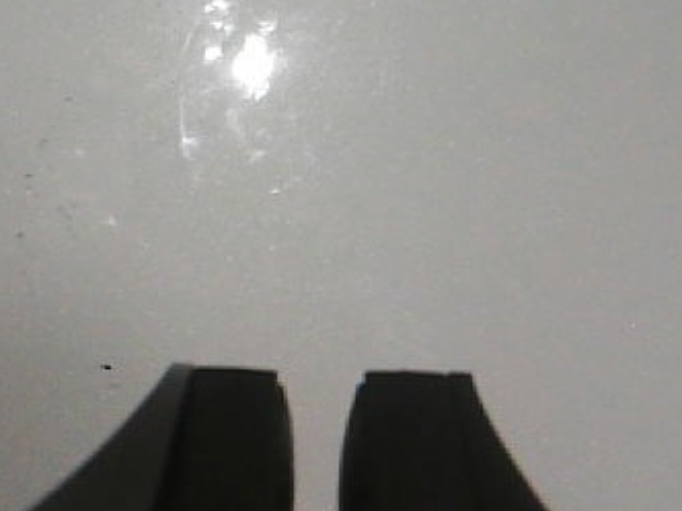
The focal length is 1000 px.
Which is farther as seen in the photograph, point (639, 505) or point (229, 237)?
point (229, 237)

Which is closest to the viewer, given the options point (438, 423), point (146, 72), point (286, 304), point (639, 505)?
point (438, 423)

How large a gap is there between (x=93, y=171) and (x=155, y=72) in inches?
1.57

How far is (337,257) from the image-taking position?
31.0cm

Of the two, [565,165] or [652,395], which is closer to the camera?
[652,395]

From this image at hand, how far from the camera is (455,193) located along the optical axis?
315 millimetres

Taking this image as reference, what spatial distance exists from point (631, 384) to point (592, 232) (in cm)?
4.7

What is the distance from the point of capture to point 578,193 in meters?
0.313

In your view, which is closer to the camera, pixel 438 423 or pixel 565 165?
pixel 438 423

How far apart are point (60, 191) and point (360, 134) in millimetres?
98

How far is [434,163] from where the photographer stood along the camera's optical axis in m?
0.319

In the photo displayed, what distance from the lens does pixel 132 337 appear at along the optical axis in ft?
0.999

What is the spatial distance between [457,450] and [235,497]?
22 mm

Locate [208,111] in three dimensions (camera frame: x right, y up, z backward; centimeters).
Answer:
(-4.4, 4.7, -32.8)

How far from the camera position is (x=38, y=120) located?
33.0 cm

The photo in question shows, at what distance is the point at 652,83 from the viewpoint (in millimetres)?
324

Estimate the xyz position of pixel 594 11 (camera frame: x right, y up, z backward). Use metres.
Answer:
(0.084, 0.081, -0.334)

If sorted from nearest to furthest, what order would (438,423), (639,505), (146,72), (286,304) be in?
(438,423) → (639,505) → (286,304) → (146,72)

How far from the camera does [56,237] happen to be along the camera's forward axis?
316 millimetres

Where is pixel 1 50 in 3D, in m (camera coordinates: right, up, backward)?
(-0.116, 0.070, -0.340)

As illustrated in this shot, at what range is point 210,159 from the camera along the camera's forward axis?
0.323m

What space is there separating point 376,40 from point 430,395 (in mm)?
242

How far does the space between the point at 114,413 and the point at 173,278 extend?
1.73 inches
